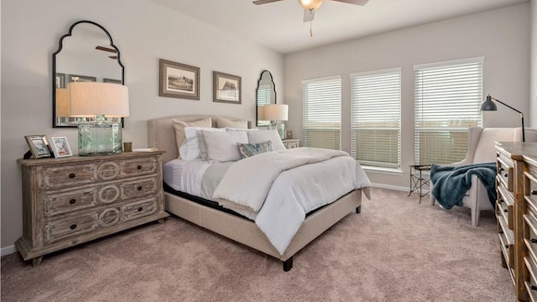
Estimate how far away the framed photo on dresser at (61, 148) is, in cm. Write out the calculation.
Opposite edges: (57, 136), (64, 157)
Physical span ≈ 19.8 cm
Span in the image = √((64 − 57)² + (157 − 136)²) = 22 px
Focal length ≈ 250 px
Distance from the camera = focal length × physical span ÷ span in the image = 250 × 19.8 ÷ 22 = 225.0 cm
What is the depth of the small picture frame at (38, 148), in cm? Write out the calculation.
Opposite edges: (25, 136), (52, 156)
Physical span ≈ 29.4 cm
Span in the image = √((52 − 25)² + (156 − 136)²) = 34 px
Distance from the camera = focal length × physical span ÷ span in the image = 250 × 29.4 ÷ 34 = 216.2 cm
